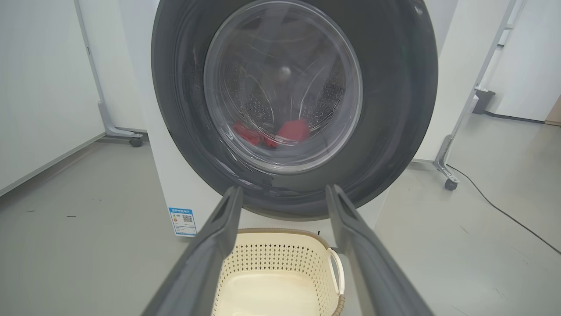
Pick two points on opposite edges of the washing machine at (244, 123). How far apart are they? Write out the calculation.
Physical size ~ 51.9 cm
Edge pixels: (145, 123), (428, 123)
Size in pixels = 428 - 145 = 283 px
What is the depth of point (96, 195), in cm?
76.0
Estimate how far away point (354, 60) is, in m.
0.38
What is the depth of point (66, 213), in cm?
66.9
